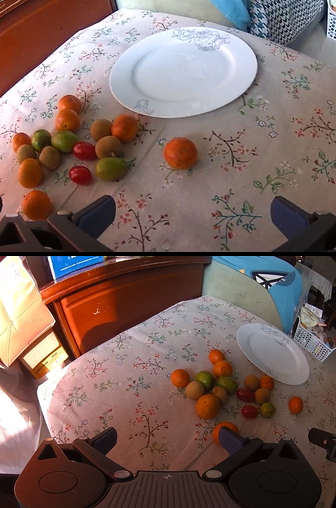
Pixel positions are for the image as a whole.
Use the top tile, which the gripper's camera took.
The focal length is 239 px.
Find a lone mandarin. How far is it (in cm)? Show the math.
Location: (180, 152)
Edge pixels: (162, 153), (197, 153)
Apparent size = 197 − 162 = 35 px
Actual size ≈ 3.4 cm
Distance = focal length × actual size / apparent size = 239 × 3.4 / 35 = 23.2 cm
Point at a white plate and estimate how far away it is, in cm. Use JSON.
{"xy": [241, 67], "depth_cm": 30.3}
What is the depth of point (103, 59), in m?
0.375
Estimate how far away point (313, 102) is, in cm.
27.3
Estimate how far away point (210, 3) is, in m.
0.371
